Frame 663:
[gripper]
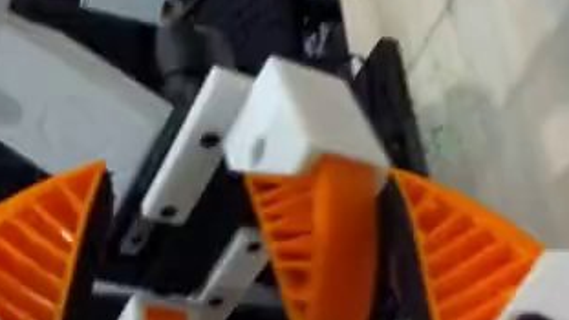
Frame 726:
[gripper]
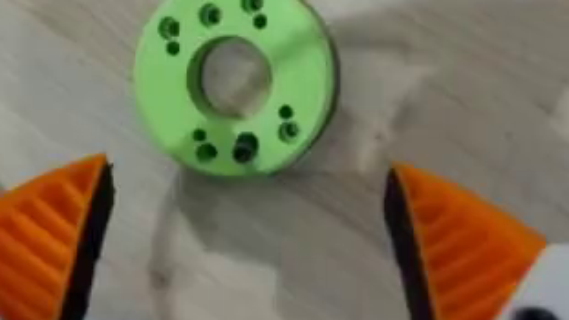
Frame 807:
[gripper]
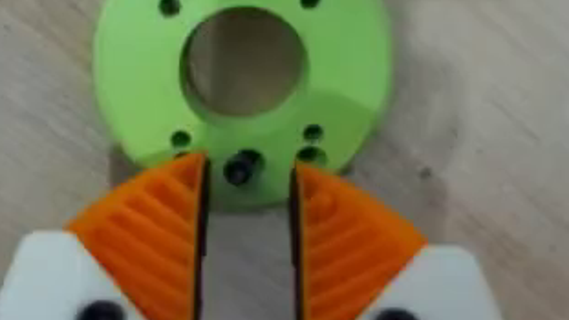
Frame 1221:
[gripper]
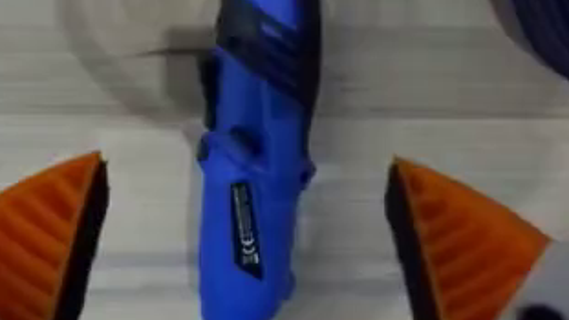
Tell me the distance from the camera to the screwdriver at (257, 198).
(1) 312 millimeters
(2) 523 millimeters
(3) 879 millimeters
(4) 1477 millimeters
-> 1
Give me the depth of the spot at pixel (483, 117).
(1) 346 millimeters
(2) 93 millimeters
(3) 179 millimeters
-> 1
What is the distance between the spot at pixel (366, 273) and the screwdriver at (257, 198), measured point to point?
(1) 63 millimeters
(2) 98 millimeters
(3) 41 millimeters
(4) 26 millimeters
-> 2
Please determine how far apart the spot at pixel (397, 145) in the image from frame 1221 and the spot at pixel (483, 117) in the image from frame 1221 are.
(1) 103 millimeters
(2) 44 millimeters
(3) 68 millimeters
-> 2
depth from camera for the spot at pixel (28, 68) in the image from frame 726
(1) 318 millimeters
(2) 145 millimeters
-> 1
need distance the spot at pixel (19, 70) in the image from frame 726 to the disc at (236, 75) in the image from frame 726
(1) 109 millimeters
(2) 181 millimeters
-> 1
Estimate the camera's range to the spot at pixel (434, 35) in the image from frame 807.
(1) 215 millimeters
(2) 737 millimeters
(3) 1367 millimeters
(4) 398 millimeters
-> 1
